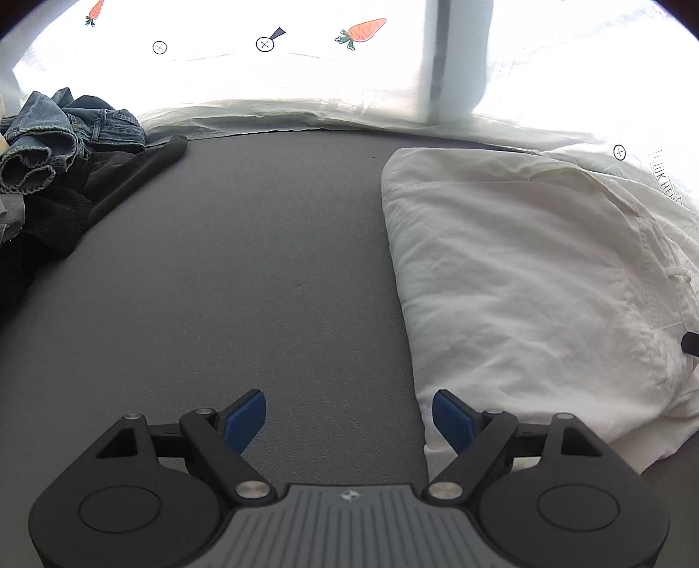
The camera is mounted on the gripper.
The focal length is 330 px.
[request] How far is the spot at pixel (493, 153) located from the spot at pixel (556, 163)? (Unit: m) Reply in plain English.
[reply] Taking depth into account, the spot at pixel (493, 153) and the spot at pixel (556, 163) are 0.057 m apart.
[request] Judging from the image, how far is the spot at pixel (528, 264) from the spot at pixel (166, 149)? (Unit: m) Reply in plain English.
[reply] The distance separating the spot at pixel (528, 264) and the spot at pixel (166, 149) is roughly 0.481 m.
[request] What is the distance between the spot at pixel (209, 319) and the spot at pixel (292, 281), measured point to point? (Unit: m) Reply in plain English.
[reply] The 3D distance between the spot at pixel (209, 319) and the spot at pixel (292, 281) comes to 0.073 m.
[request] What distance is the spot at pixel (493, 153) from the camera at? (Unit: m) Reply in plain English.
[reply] The camera sees the spot at pixel (493, 153) at a depth of 0.232 m.
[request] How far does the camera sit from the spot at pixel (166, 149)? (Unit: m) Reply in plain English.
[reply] The z-distance from the camera to the spot at pixel (166, 149) is 0.380 m.
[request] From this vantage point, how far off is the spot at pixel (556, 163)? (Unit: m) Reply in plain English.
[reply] The spot at pixel (556, 163) sits 0.209 m from the camera.
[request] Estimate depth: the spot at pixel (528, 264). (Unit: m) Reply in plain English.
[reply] The estimated depth of the spot at pixel (528, 264) from the camera is 0.199 m.
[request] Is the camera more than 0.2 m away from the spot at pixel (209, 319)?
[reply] yes
